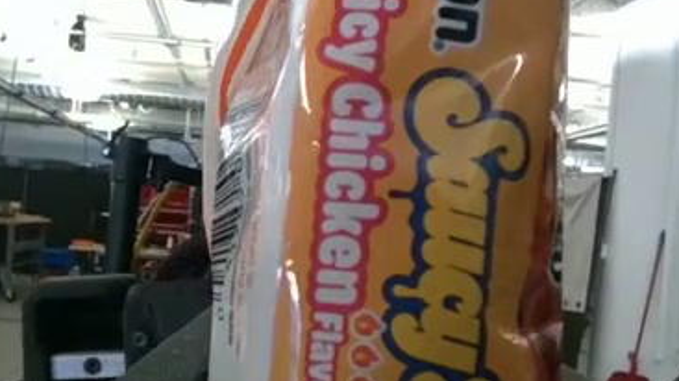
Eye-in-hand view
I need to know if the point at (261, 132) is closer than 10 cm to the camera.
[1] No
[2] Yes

[2]

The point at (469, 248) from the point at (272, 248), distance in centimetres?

2.1 cm

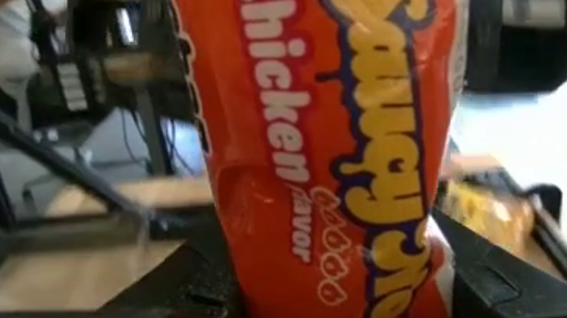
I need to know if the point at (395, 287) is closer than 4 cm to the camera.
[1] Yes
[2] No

[2]

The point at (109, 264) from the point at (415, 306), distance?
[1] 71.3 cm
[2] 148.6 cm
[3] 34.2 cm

[1]

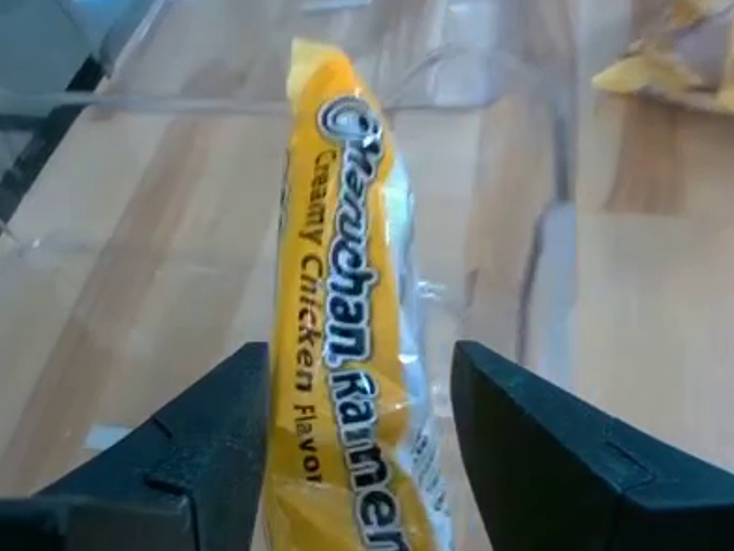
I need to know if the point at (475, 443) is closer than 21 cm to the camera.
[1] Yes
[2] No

[1]

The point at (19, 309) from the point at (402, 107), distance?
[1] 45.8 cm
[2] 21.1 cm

[2]

